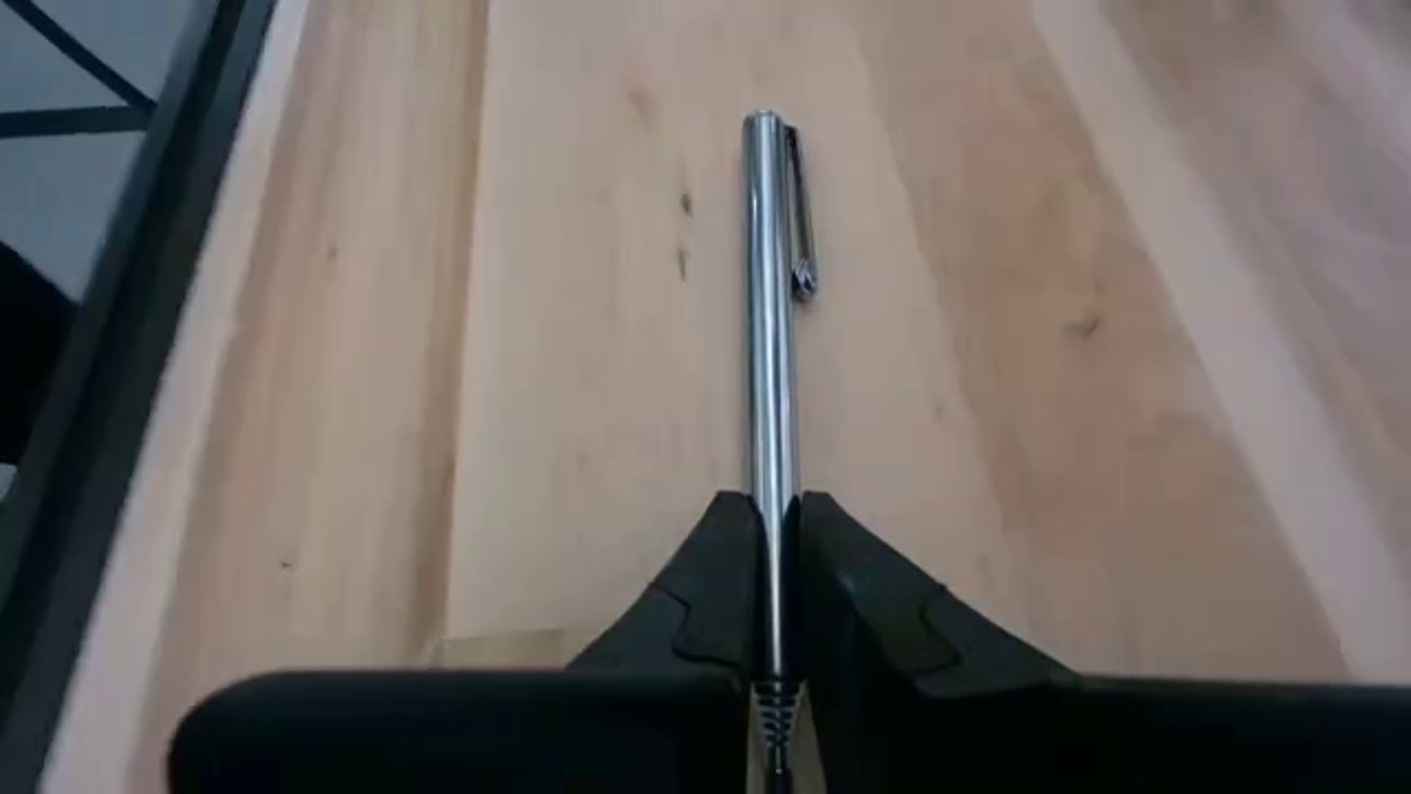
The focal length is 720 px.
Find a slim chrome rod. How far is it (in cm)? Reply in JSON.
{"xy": [777, 206], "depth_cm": 10.8}
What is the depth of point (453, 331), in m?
0.10
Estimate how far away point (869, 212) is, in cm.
11.2
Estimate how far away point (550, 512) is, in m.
0.09
